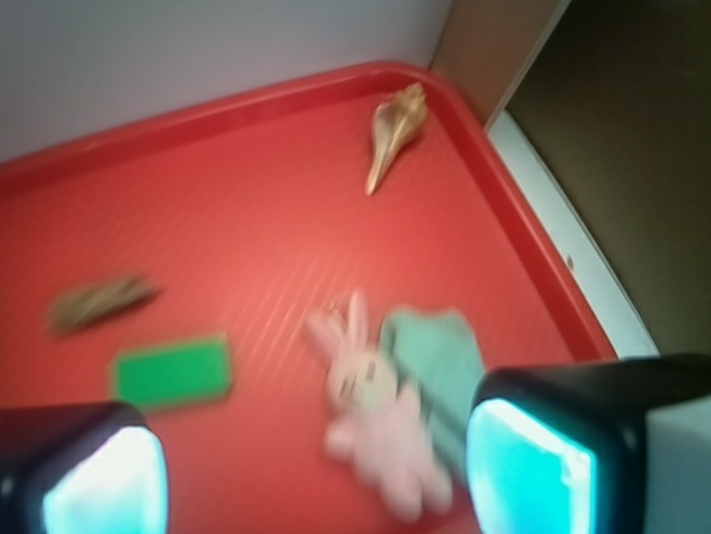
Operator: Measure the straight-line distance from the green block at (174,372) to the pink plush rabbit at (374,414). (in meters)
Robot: approximately 0.112 m
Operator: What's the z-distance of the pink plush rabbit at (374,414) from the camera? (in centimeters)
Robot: approximately 21.4 cm
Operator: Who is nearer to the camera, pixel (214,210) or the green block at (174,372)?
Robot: the green block at (174,372)
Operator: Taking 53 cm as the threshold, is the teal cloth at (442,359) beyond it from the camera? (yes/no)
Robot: no
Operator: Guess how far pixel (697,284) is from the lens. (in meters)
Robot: approximately 0.239 m
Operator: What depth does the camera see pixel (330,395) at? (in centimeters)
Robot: approximately 22.5 cm
